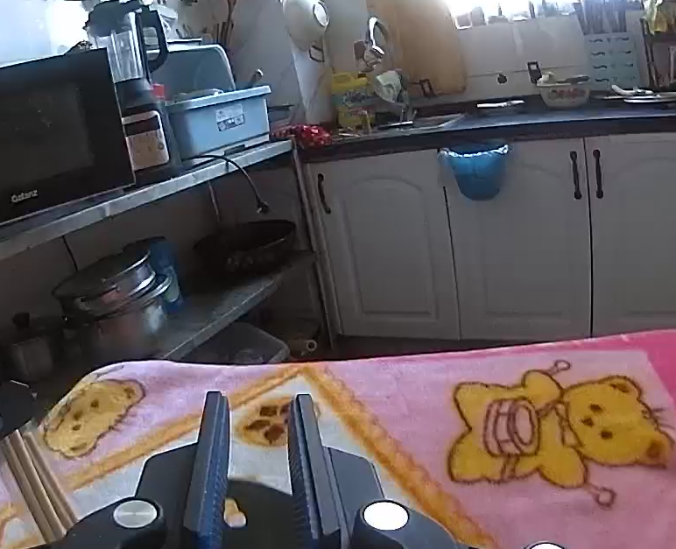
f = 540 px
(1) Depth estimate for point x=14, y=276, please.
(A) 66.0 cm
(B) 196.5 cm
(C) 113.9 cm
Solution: (C)
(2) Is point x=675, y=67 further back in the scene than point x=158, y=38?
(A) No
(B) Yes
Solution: (B)
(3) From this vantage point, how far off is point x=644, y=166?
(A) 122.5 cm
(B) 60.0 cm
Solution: (A)
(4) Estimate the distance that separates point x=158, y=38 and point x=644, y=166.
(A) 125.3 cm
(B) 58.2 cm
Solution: (A)
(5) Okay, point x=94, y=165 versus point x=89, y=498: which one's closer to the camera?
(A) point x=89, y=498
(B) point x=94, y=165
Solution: (A)
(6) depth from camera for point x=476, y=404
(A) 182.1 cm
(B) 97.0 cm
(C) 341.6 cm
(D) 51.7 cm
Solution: (D)
